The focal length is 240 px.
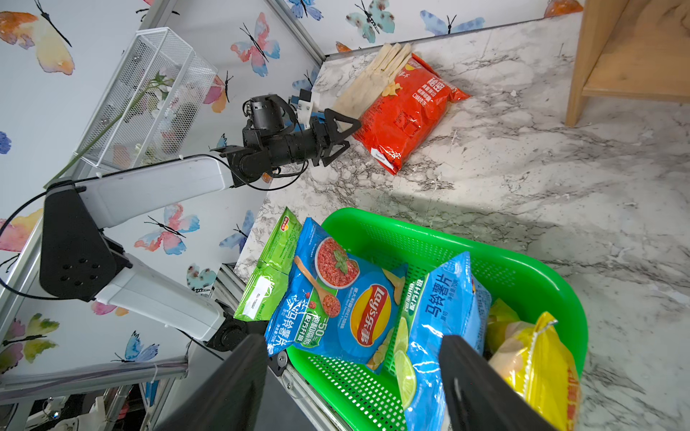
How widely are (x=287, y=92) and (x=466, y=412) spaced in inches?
34.51

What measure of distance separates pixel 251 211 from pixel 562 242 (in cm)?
78.2

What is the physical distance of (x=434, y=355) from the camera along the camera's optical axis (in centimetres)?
20.5

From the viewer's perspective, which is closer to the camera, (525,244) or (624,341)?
(624,341)

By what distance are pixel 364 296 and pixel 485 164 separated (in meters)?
0.29

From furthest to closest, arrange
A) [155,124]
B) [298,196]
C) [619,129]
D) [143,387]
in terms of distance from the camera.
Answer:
[143,387], [298,196], [155,124], [619,129]

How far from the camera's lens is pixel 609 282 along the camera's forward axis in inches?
11.55

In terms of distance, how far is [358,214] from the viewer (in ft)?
1.36

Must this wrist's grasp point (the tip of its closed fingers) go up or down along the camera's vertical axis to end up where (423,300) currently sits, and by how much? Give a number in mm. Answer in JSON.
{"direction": "down", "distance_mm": 25}

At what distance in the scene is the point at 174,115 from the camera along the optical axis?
469 millimetres

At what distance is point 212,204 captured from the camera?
28.37 inches

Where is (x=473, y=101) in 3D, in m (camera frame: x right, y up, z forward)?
(0.243, 0.202, 0.463)

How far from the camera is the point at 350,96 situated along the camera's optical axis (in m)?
0.66

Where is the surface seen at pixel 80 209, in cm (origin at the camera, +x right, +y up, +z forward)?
(-28.4, 0.4, 25.6)

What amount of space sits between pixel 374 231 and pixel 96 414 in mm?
1345

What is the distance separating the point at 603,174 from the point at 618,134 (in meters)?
0.06

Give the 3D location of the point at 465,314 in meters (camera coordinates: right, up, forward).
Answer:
(0.101, -0.079, 0.205)

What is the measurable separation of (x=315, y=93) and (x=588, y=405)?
83.8 cm

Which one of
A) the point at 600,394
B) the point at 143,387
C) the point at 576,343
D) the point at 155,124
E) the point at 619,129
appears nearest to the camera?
the point at 576,343

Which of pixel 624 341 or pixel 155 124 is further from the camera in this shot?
pixel 155 124

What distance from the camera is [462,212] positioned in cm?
41.4

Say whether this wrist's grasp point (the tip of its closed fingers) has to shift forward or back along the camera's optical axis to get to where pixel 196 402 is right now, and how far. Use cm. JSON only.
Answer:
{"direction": "back", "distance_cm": 3.4}

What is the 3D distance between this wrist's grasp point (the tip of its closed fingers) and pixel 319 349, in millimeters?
241

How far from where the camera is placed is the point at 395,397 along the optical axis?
0.37 m

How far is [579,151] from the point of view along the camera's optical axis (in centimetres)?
34.8

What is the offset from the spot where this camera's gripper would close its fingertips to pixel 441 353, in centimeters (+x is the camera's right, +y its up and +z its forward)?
(3.7, -0.1, 0.0)

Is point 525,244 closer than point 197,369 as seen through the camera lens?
Yes
